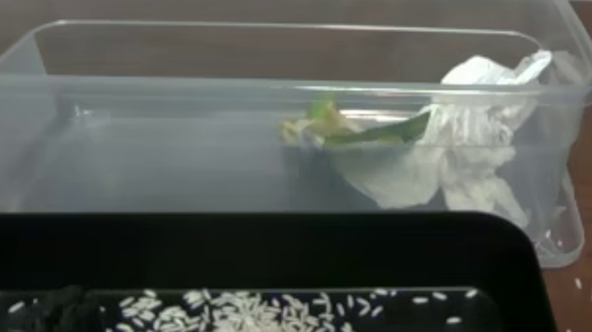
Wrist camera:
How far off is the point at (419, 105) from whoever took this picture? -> 26.6 cm
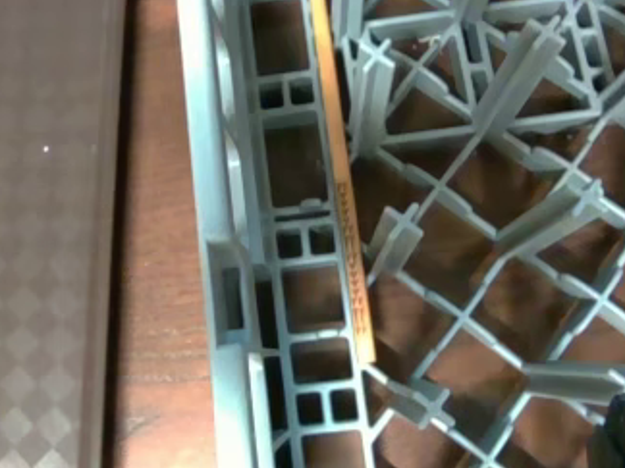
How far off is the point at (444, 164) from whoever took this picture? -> 27.1 cm
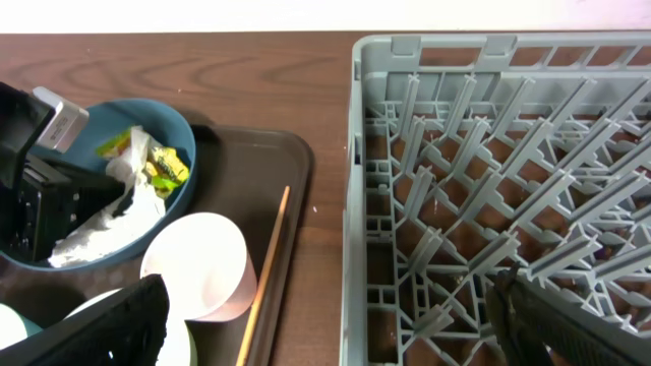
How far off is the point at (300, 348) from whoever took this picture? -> 27.8 cm
